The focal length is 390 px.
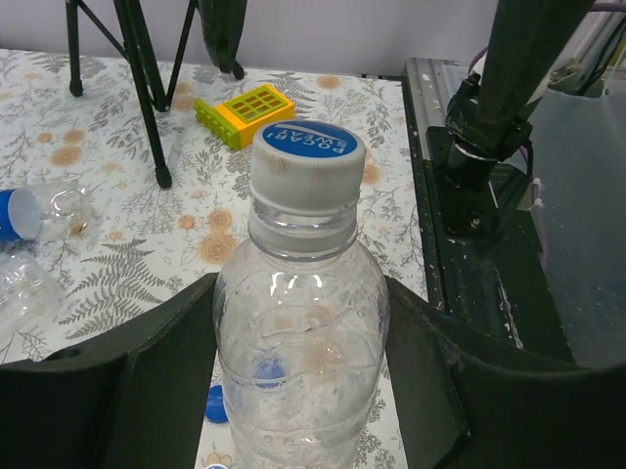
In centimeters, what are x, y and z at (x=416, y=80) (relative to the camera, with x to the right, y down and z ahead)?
(19.1, -27.1, 65.5)

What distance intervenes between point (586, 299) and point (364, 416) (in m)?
0.406

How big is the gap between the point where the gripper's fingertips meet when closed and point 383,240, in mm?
320

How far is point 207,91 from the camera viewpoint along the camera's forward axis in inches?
24.04

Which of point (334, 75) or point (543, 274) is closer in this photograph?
point (543, 274)

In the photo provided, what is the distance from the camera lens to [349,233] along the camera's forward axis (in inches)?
4.24

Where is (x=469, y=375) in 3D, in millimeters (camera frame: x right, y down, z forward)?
(28, 24, 66)

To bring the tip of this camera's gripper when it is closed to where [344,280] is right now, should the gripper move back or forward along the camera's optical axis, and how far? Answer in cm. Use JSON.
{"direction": "back", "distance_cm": 3.6}

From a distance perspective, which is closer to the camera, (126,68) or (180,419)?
(180,419)

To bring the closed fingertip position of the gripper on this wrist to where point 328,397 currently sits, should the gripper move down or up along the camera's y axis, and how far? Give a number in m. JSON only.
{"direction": "down", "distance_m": 0.033}

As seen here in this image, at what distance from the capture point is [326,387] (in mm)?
122

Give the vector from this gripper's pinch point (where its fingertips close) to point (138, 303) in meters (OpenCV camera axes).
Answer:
(-0.170, 0.049, 0.244)

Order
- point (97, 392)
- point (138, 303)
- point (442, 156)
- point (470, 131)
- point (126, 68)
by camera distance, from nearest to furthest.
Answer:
point (97, 392)
point (138, 303)
point (470, 131)
point (442, 156)
point (126, 68)

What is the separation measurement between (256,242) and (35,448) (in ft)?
0.223

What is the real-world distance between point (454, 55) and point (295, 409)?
28.75 inches

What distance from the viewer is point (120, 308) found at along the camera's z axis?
389 mm

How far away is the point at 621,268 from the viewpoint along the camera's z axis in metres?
0.451

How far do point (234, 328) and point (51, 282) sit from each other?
1.215 feet

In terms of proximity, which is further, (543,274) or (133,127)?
(133,127)

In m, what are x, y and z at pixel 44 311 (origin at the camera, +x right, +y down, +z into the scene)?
(-0.262, 0.074, 0.382)

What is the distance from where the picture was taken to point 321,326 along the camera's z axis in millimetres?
112

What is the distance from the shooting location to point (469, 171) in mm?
476

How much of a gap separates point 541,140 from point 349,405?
0.610 meters

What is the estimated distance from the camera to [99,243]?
433mm

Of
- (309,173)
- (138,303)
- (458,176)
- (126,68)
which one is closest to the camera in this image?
(309,173)

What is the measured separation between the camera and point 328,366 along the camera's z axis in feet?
0.388

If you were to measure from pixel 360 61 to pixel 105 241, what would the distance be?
53.2cm
